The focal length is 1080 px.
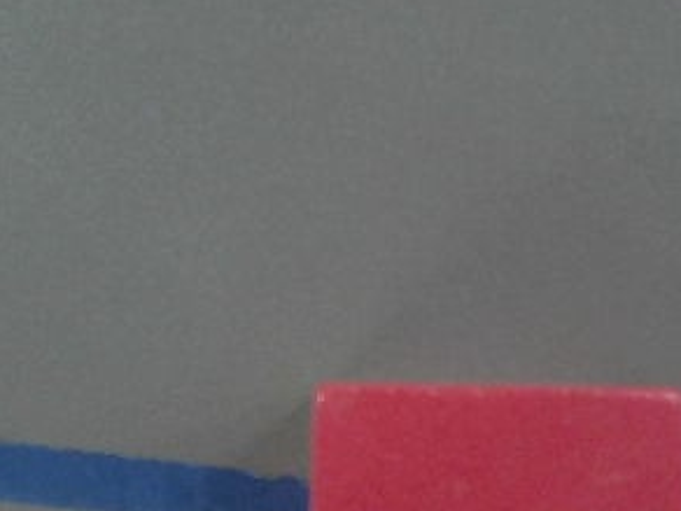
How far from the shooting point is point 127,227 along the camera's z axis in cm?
19.2

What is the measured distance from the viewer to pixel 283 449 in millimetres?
187

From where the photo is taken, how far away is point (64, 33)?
197mm

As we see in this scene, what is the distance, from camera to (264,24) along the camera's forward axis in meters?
0.196

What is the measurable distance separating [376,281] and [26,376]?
2.42 inches

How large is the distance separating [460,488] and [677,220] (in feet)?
0.252

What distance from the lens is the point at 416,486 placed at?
0.141 metres

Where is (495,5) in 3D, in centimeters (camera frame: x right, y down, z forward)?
(2.8, -4.5, 19.6)

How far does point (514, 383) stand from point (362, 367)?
0.088ft

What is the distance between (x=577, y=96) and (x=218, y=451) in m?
0.089

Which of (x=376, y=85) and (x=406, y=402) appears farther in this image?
(x=376, y=85)

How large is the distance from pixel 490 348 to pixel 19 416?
0.081 metres

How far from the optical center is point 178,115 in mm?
194

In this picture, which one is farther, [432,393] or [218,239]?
[218,239]

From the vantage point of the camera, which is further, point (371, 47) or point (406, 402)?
point (371, 47)

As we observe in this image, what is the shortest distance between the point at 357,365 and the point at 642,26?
0.264 ft

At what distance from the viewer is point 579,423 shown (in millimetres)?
141

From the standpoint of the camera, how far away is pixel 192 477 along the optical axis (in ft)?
0.612

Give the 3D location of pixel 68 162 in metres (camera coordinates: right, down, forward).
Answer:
(-0.047, -0.016, 0.194)

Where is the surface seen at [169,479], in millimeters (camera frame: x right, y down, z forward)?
(-29, 38, 186)

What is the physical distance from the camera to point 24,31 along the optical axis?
19.7cm
